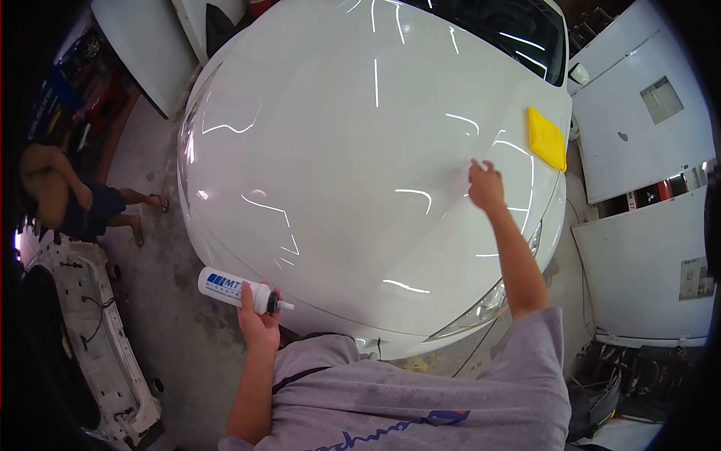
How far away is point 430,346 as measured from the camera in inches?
28.96

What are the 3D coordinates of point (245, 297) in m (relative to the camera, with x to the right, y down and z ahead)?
(-0.223, 0.129, 0.351)

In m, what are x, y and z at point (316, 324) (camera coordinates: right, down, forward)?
(-0.194, 0.351, 0.744)

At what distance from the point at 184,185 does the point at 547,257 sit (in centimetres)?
142.3

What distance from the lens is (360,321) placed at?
69.8 cm

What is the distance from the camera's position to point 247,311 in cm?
34.3

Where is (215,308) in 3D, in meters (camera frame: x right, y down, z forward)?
(-1.046, 0.567, 1.211)

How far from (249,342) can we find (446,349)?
1427mm

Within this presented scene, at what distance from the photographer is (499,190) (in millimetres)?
465

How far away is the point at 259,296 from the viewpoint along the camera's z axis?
36.9cm

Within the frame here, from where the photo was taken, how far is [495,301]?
669 millimetres

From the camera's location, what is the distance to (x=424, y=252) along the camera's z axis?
63.7 centimetres

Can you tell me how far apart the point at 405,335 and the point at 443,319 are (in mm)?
138

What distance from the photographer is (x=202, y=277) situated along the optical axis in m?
0.350

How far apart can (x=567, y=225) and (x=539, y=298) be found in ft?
7.845

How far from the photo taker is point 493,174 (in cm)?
49.0
